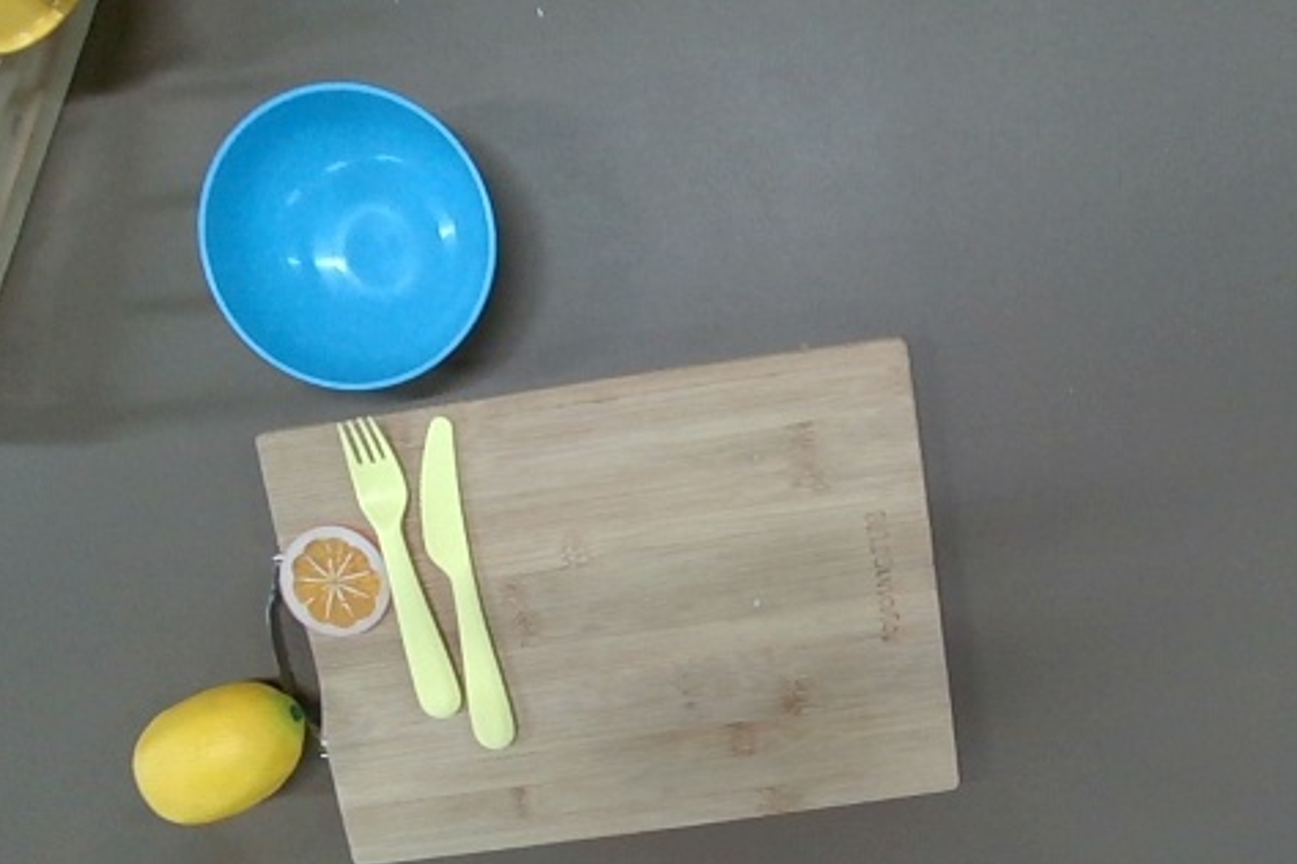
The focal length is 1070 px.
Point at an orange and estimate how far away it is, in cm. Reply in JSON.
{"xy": [333, 569], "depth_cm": 54.2}
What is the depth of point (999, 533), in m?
0.552
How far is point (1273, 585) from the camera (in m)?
0.555
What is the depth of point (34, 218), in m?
0.531
